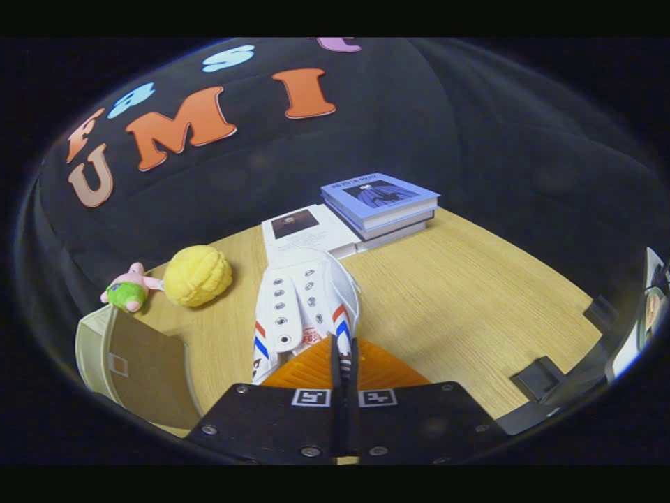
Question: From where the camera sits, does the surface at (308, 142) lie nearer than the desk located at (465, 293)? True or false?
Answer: False.

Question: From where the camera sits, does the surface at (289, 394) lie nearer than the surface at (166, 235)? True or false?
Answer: True.

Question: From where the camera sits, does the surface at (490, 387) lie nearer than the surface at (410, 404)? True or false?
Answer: False.

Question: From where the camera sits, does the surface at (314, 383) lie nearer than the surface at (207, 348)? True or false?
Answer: True.

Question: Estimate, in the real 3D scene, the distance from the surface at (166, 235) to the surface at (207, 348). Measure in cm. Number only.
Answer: 59.4

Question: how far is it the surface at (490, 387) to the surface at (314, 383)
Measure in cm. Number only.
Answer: 22.3

